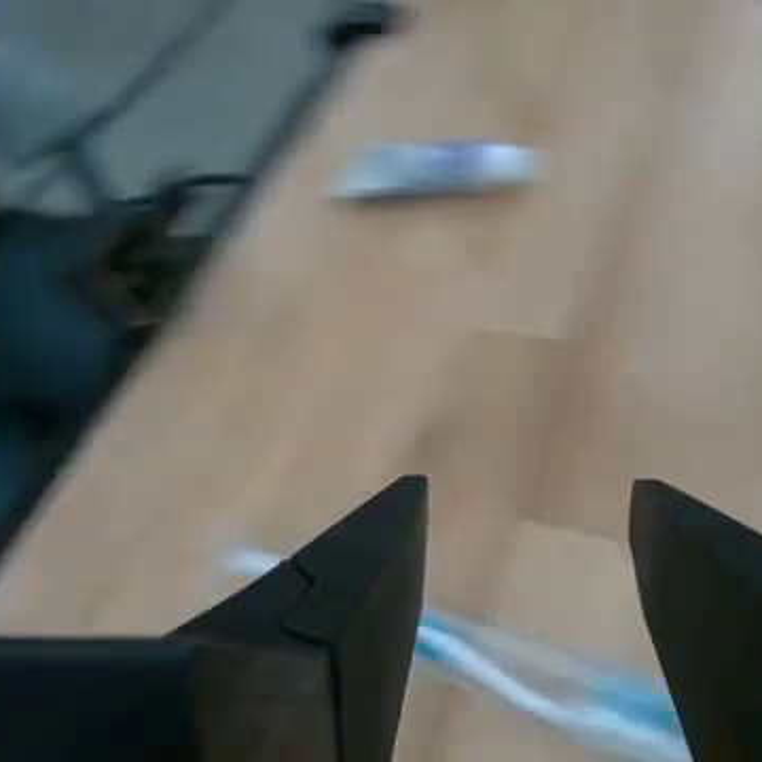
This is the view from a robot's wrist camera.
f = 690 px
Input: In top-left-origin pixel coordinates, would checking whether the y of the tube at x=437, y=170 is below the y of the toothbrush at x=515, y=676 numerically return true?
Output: yes
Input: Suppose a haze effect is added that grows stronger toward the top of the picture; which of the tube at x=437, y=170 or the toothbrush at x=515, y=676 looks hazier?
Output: the tube
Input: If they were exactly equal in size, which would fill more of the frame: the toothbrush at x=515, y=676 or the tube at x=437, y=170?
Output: the toothbrush
